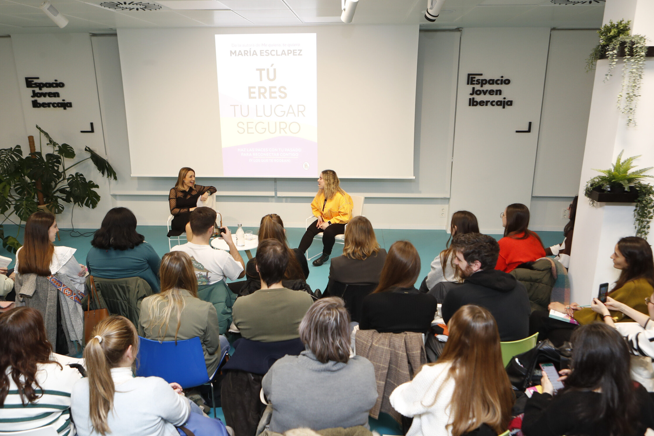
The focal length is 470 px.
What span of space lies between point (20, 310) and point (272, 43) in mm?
5339

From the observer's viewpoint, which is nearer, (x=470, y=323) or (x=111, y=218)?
(x=470, y=323)

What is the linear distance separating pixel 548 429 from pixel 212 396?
1917mm

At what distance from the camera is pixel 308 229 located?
5.95 meters

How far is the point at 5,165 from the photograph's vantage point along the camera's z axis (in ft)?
20.7

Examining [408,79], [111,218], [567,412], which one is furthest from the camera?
[408,79]

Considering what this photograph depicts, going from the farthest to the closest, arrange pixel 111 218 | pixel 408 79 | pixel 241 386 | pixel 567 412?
pixel 408 79, pixel 111 218, pixel 241 386, pixel 567 412

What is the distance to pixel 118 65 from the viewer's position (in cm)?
691

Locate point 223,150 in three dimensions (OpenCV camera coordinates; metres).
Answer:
(-1.51, -0.99, 6.87)

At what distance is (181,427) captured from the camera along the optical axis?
1.99m

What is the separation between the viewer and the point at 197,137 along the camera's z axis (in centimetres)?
685

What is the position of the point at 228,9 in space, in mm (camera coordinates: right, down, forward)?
(-1094, -2317, 5258)

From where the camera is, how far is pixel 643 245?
2868 millimetres

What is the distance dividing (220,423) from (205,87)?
17.8 ft

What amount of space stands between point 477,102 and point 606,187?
133 inches

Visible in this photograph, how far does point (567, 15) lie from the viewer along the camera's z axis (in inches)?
220

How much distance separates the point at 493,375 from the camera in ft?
6.04

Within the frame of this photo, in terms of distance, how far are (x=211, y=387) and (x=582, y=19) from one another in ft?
19.5

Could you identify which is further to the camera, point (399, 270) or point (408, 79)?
point (408, 79)

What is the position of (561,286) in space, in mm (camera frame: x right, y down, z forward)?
(1929, 562, 3862)

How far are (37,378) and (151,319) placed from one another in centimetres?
72

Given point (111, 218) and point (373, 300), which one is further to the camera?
point (111, 218)

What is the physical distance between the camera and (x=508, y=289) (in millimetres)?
2563
